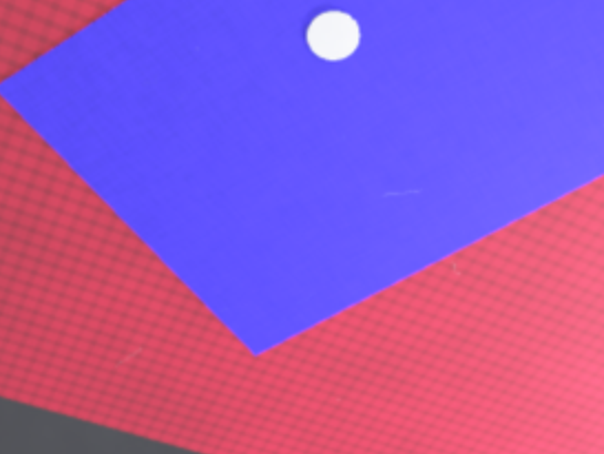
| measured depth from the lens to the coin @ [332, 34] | 15.5 inches |
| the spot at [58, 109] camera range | 16.6 inches |
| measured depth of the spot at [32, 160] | 17.4 inches |
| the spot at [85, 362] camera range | 20.7 inches |
